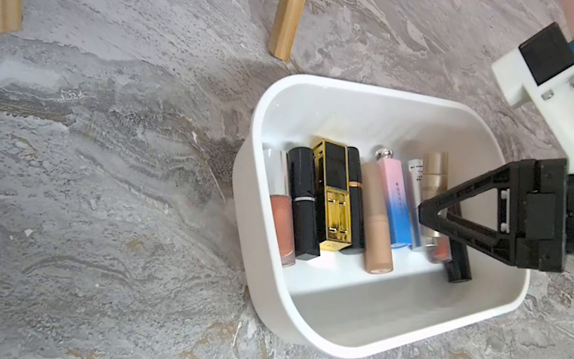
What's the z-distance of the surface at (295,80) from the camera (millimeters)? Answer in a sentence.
The surface at (295,80) sits 259 mm from the camera.

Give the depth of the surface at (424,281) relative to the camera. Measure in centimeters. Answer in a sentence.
Measured from the camera, the surface at (424,281) is 34.3 cm away.

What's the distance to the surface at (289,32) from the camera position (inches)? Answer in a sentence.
The z-distance from the camera to the surface at (289,32) is 12.8 in.

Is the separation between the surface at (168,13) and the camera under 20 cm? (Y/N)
N.

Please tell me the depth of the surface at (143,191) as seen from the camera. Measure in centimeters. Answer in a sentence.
From where the picture was taken, the surface at (143,191) is about 25.8 cm away.

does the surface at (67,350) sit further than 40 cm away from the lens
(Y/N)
N.

